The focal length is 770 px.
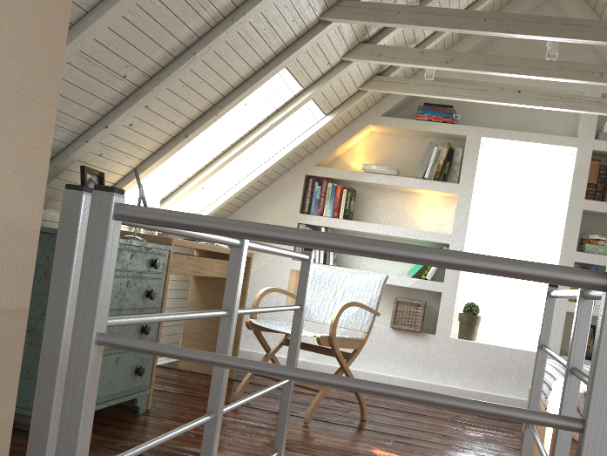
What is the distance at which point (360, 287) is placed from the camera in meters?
4.20

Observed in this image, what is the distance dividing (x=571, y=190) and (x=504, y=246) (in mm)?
631

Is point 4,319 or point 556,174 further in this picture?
point 556,174

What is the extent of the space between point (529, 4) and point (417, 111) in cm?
97

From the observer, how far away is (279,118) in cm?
421

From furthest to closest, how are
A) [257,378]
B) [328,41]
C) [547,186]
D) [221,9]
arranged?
[547,186], [257,378], [328,41], [221,9]

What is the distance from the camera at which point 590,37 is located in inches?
128

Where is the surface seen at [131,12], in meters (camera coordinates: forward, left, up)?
(2.62, 0.57, 0.71)

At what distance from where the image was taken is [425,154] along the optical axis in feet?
16.8

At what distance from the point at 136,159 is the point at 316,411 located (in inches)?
64.2

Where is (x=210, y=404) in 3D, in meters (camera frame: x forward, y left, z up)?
(1.81, 0.22, -0.42)

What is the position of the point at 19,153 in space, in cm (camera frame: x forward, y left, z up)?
(189, 69, 18)

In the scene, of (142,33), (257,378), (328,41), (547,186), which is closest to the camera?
(142,33)

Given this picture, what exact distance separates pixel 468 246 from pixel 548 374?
1.63 metres

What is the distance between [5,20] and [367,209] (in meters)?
3.76

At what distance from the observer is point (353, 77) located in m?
4.47

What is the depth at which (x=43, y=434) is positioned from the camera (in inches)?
41.9

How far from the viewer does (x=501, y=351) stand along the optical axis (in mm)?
4885

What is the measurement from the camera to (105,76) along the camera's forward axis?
9.39ft

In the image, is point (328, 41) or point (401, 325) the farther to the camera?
point (401, 325)

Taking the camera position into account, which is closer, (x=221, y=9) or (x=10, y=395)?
(x=10, y=395)

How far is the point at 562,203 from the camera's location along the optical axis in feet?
16.7

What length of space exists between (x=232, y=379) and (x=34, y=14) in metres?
3.21
